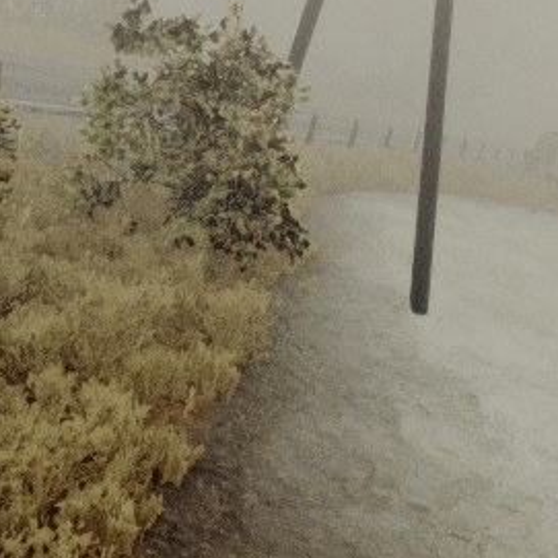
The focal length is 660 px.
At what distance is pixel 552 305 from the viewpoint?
40.5 feet

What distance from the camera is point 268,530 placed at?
4.71m

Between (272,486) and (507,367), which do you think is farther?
(507,367)

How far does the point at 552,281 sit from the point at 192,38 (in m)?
10.2

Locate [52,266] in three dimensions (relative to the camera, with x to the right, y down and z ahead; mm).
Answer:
(-2265, -166, 6876)

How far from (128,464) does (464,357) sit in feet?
17.8

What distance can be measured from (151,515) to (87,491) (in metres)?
0.41

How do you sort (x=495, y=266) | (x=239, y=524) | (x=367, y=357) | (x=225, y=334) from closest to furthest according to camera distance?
(x=239, y=524), (x=225, y=334), (x=367, y=357), (x=495, y=266)

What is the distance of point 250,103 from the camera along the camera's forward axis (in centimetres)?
777

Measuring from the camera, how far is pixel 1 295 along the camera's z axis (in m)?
6.17

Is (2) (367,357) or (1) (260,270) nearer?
(2) (367,357)

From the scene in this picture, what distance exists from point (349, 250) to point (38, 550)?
8.54 metres

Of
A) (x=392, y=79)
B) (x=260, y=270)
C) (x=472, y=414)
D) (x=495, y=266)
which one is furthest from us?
(x=392, y=79)

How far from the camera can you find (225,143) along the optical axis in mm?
8370

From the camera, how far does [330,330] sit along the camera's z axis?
26.6 feet

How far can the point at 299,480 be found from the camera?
5291 millimetres

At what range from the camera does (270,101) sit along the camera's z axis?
26.2ft

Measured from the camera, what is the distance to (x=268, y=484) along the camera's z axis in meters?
5.14

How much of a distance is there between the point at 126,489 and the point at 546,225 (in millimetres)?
19611

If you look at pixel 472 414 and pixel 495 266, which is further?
pixel 495 266

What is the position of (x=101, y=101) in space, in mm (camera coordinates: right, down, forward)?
(-2026, -2069, 7562)

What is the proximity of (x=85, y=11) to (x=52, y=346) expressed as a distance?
90.6 feet

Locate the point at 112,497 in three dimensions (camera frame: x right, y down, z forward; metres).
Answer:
(-0.95, 1.23, 4.09)
